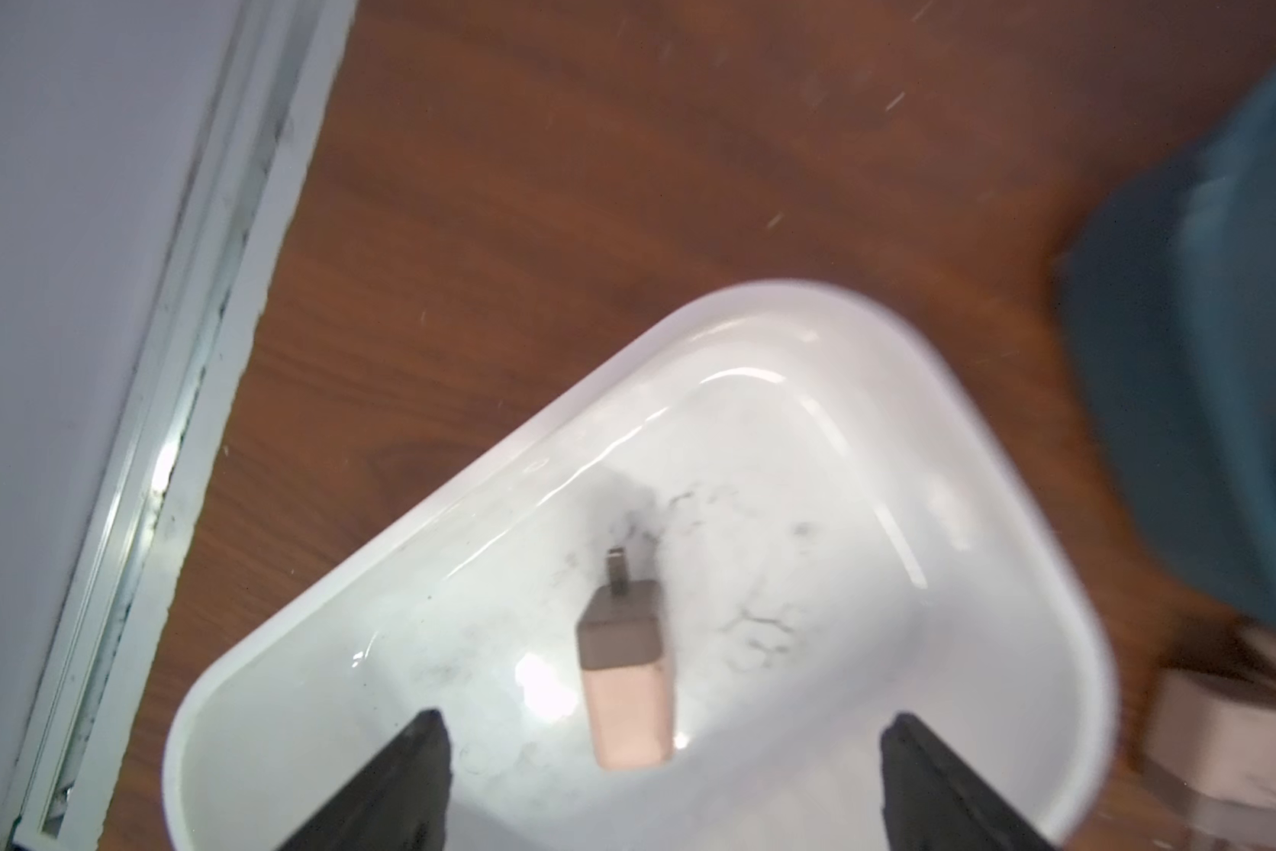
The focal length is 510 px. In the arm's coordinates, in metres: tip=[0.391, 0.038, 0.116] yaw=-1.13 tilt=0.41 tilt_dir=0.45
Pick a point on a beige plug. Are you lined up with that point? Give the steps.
Beige plug: pixel (621, 630)
Going straight down, the gripper lands at: (660, 537)
Gap right in the image ~ -0.013 m
Gap up in the image ~ -0.020 m
Image right, in the arm's axes = (cos(yaw), sin(yaw)) = (cos(-1.13), sin(-1.13)) = (0.427, -0.904)
Image up, in the arm's axes = (-sin(yaw), cos(yaw)) = (0.904, 0.427)
Move = gap right * image right + gap up * image up = -0.013 * (0.427, -0.904) + (-0.020) * (0.904, 0.427) = (-0.024, 0.003) m
Goal = tip + move = (0.391, 0.038) + (-0.024, 0.003) = (0.367, 0.041) m
Distance to move = sqrt((-0.024)**2 + 0.003**2) = 0.024 m
Lined up (within 0.02 m)? 0.024 >= 0.02, so no
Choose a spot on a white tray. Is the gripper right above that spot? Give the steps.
White tray: pixel (778, 448)
Going straight down, the gripper lands at: (660, 537)
Gap right in the image ~ 0.044 m
Gap up in the image ~ 0.031 m
Image right, in the arm's axes = (cos(yaw), sin(yaw)) = (cos(-1.13), sin(-1.13)) = (0.427, -0.904)
Image up, in the arm's axes = (-sin(yaw), cos(yaw)) = (0.904, 0.427)
Move = gap right * image right + gap up * image up = 0.044 * (0.427, -0.904) + 0.031 * (0.904, 0.427) = (0.047, -0.027) m
Goal = tip + move = (0.391, 0.038) + (0.047, -0.027) = (0.438, 0.011) m
Distance to move = sqrt(0.047**2 + (-0.027)**2) = 0.054 m
Lined up (within 0.02 m)? 0.054 >= 0.02, so no
